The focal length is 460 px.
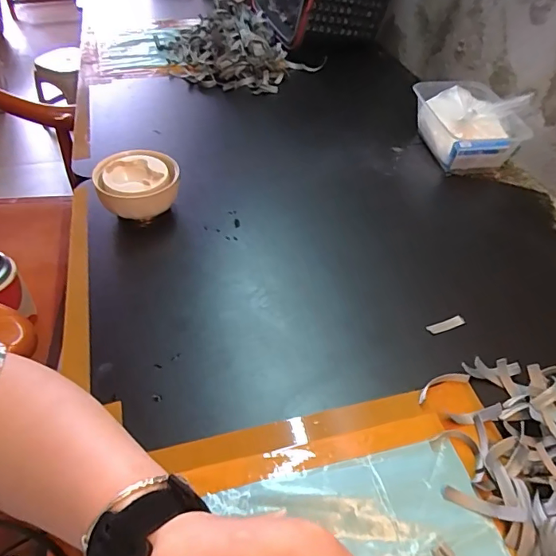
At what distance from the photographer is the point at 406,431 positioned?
357mm

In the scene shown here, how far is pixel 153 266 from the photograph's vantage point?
1.583 feet

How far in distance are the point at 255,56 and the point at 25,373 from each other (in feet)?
2.235

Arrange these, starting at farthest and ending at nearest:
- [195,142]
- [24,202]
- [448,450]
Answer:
[24,202] → [195,142] → [448,450]

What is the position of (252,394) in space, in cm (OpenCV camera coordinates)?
(-2.1, 9.6, 37.6)

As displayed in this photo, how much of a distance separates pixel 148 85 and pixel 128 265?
47.1 centimetres

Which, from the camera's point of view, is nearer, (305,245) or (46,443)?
(46,443)

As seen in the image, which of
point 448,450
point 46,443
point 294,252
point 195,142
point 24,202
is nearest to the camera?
point 46,443

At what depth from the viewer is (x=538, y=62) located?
1.932 feet

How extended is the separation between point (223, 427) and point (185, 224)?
25.8cm

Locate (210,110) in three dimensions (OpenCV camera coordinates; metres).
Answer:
(-0.112, -0.279, 0.760)

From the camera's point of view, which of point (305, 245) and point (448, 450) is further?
point (305, 245)

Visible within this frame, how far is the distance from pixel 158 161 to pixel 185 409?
29.3 centimetres

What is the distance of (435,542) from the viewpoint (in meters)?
0.301

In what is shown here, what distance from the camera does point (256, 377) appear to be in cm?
38.7

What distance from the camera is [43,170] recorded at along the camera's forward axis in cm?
193.8

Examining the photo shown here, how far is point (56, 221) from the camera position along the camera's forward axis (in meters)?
1.030

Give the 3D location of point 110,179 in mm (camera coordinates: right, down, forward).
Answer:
(-187, -110, 510)

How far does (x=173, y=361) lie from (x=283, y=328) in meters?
0.103

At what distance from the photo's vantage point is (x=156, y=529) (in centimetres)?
21.2

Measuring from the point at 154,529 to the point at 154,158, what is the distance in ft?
1.362

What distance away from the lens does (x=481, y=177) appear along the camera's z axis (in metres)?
0.619

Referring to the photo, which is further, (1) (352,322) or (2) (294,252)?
(2) (294,252)
